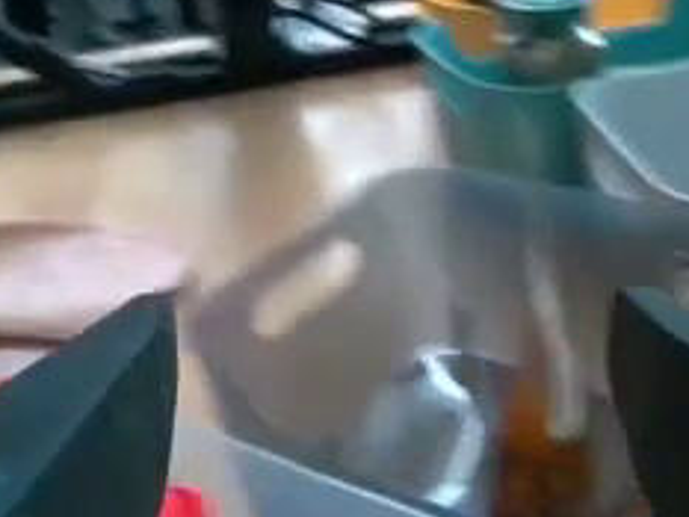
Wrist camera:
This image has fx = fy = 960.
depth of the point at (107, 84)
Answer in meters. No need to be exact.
0.73 meters
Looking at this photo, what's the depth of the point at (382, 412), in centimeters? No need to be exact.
37 centimeters
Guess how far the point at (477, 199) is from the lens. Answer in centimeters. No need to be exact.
37 centimeters
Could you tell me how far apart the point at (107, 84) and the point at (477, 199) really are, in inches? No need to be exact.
18 inches
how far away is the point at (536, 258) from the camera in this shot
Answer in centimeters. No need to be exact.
37 centimeters
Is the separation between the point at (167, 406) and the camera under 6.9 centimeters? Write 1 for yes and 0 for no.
0
